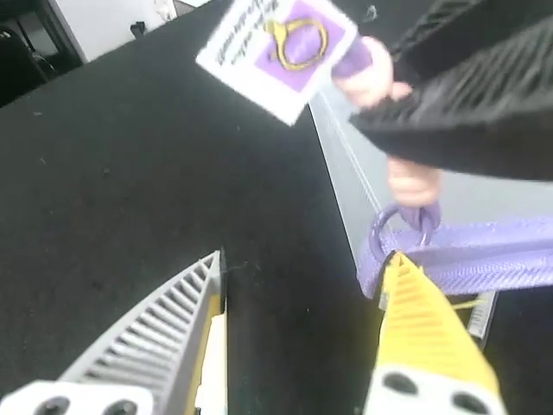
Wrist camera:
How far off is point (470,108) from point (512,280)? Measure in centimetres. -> approx. 9.5 centimetres
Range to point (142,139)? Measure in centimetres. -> approx. 32.7 centimetres
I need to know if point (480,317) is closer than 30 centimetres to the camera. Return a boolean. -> true
